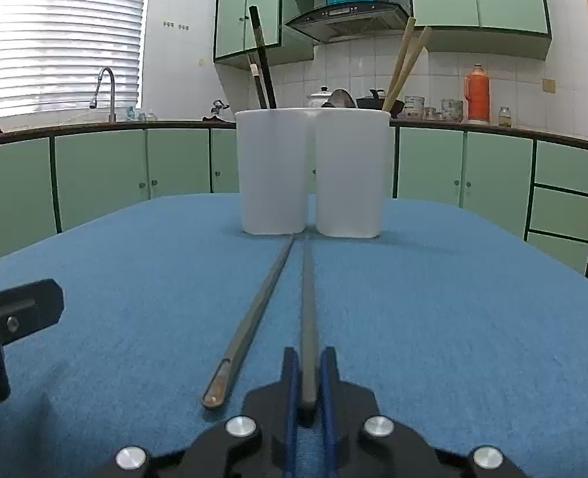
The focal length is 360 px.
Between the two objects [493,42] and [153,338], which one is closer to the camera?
[153,338]

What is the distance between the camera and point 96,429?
94 millimetres

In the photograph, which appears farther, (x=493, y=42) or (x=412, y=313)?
(x=493, y=42)

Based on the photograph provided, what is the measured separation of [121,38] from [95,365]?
95.85 inches

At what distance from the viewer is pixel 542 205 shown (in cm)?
143.5

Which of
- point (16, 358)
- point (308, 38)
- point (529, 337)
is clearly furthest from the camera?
point (308, 38)

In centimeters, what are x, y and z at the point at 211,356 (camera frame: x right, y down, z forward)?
(-3.6, 5.0, 14.3)

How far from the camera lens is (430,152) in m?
1.72

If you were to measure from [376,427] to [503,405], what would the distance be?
0.222 feet

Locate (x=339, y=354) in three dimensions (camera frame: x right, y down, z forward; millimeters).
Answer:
(20, 49, 145)

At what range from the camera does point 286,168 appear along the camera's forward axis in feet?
1.11

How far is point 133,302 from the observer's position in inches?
7.62

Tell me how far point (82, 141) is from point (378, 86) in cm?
193.4

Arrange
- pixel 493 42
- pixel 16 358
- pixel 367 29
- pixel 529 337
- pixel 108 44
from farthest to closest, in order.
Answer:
pixel 367 29
pixel 108 44
pixel 493 42
pixel 529 337
pixel 16 358

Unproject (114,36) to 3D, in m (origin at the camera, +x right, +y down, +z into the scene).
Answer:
(-1.156, -1.331, 1.790)

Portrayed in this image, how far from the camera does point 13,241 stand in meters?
1.10

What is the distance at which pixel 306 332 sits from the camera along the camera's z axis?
0.16m

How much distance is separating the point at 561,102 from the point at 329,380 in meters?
2.45

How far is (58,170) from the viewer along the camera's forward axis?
1.24m

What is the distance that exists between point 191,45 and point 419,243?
8.704ft

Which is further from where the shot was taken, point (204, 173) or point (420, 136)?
point (204, 173)

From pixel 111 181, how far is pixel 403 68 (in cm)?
150.3

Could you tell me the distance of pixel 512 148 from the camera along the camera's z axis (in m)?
1.47
